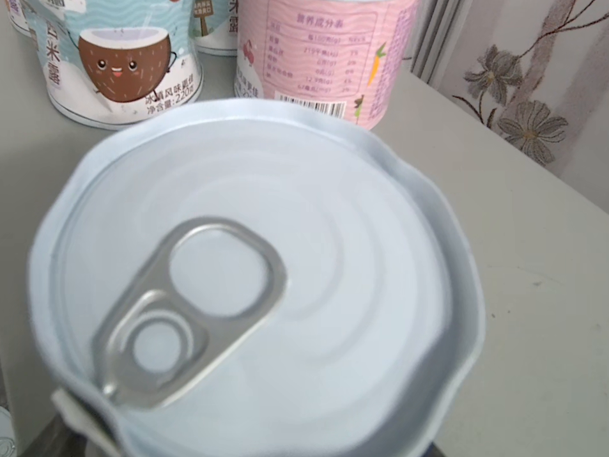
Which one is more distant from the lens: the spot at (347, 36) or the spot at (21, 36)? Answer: The spot at (21, 36)
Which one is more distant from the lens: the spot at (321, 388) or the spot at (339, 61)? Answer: The spot at (339, 61)
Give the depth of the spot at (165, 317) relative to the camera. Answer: 6.7 centimeters
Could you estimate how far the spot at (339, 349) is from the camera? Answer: 7.0 centimeters
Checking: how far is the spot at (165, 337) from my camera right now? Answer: 6.5 centimeters
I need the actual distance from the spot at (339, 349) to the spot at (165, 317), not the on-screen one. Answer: 2.7 centimeters
